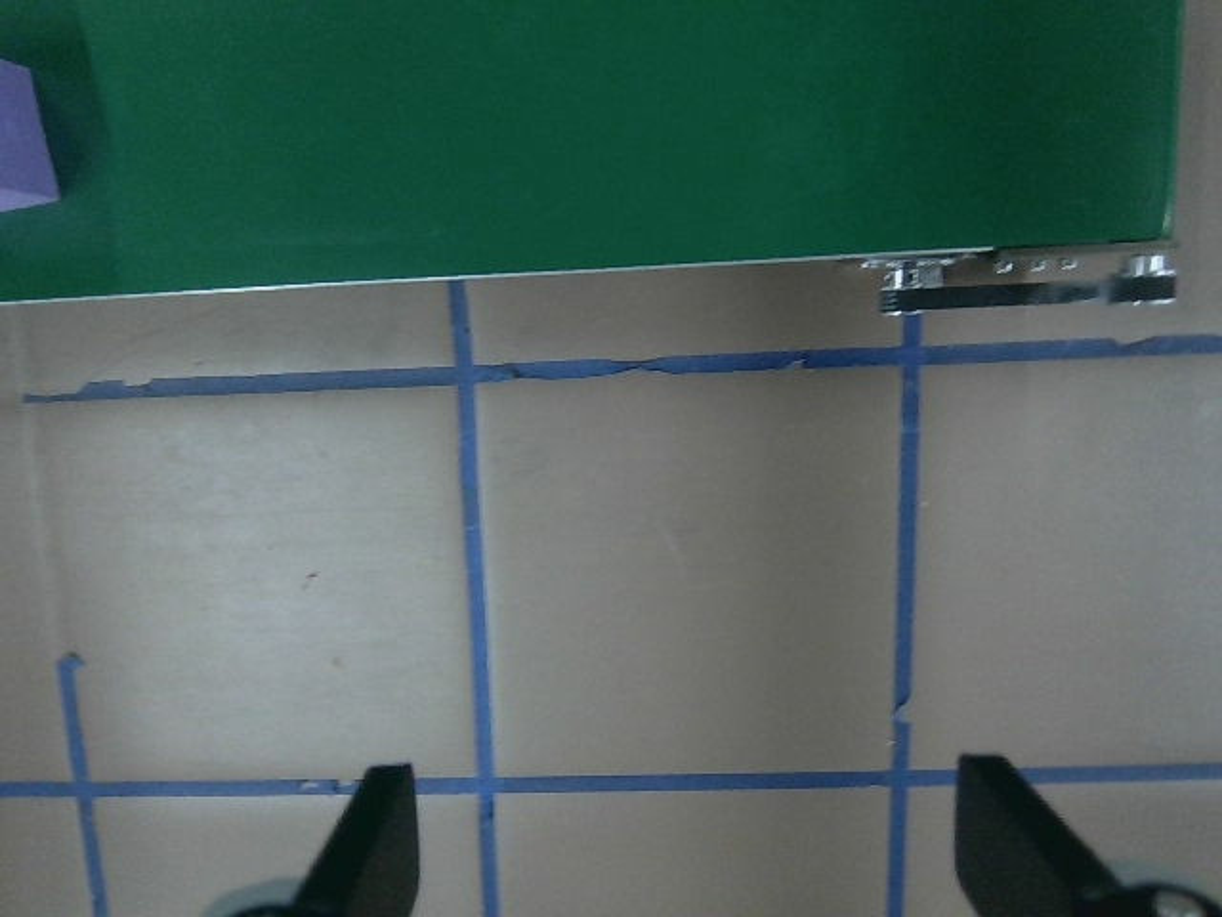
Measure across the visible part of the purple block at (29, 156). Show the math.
Actual span ≈ 6.0 cm
Opposite edges: (29, 73), (29, 205)
Span in the image = 205 - 73 = 132 px
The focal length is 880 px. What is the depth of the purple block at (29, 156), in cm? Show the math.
Distance = focal length · actual span / span in the image = 880 · 6.0 / 132 = 40.0 cm
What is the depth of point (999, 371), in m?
0.471
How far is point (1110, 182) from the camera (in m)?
0.386
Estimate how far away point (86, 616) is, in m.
0.515
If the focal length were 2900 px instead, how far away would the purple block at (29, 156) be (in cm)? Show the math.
Distance = focal length · actual span / span in the image = 2900 · 6.0 / 132 = 131.8 cm
